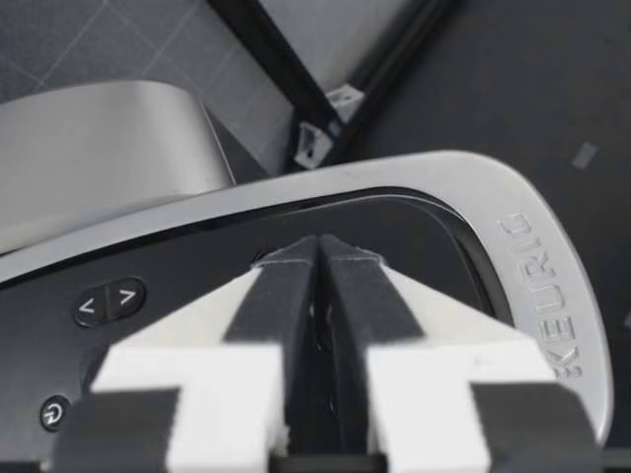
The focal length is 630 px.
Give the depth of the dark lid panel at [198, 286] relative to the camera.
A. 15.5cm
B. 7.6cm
A
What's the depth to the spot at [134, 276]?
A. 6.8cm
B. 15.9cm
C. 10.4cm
B
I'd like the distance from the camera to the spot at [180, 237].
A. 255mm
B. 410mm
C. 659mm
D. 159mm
D
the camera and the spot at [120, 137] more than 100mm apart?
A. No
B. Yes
B
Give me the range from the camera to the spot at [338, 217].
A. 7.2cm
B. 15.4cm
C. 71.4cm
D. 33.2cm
B
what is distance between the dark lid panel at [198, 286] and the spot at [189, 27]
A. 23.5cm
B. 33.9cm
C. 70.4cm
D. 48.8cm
A
